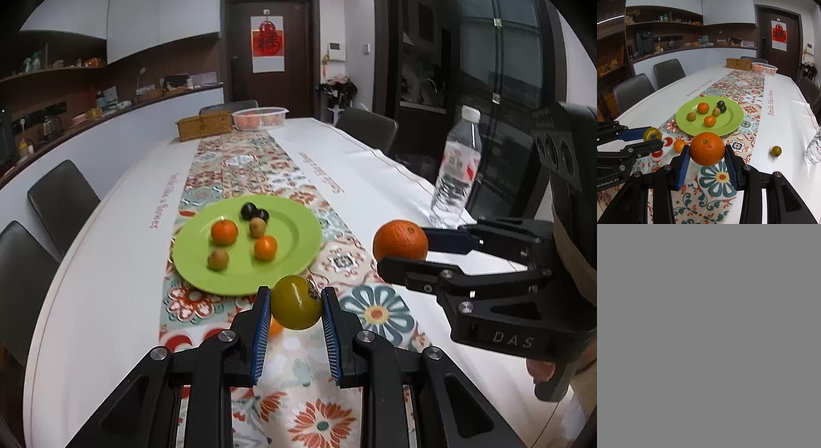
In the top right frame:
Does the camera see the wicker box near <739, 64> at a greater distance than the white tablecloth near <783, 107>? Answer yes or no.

Yes.

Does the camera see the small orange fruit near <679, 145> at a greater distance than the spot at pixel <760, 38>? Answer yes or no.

No.

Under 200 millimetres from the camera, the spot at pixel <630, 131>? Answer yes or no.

Yes.

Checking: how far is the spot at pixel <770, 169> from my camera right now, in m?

0.182 metres.

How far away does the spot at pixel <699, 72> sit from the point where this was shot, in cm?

88.2 centimetres.

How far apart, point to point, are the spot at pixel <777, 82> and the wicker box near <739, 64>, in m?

0.428 metres.

